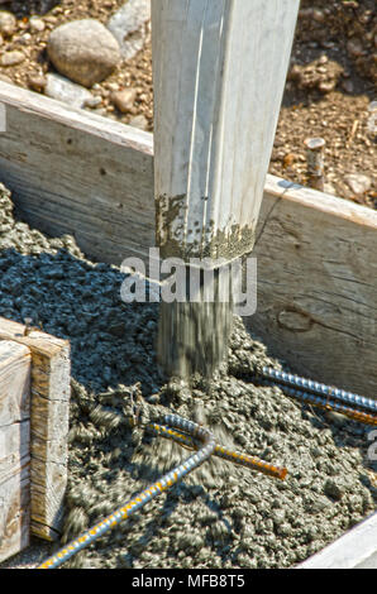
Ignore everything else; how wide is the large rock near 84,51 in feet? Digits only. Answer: 0.5
